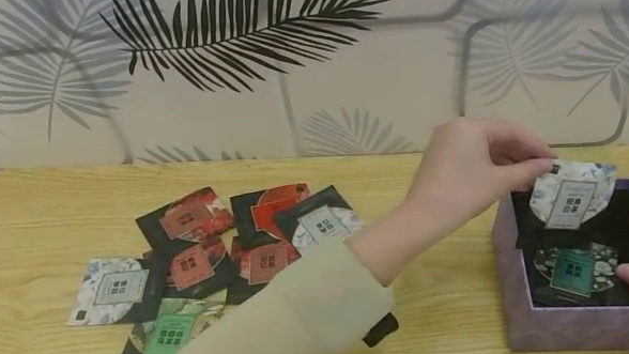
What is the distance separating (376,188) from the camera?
62.5 centimetres

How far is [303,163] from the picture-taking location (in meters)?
0.678

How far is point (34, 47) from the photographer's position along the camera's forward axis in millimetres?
583

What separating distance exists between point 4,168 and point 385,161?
1.528 ft

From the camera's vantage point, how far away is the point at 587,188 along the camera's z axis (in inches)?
16.85

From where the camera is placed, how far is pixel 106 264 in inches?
23.99

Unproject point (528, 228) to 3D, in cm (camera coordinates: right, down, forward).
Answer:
(17.9, 4.8, 44.7)

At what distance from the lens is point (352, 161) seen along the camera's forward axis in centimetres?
67.2

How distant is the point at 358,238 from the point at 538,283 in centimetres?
25.3

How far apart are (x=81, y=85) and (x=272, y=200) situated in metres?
0.244

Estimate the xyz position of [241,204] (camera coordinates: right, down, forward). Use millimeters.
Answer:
(-80, 34, 638)

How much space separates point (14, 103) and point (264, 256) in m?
0.331

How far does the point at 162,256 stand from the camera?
1.979 feet

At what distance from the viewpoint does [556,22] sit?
517 millimetres

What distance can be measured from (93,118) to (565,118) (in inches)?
21.31

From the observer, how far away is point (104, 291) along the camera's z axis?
0.587 meters

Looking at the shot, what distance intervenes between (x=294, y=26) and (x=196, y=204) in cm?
24.8

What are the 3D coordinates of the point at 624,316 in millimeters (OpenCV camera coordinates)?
(241, 121, 409)
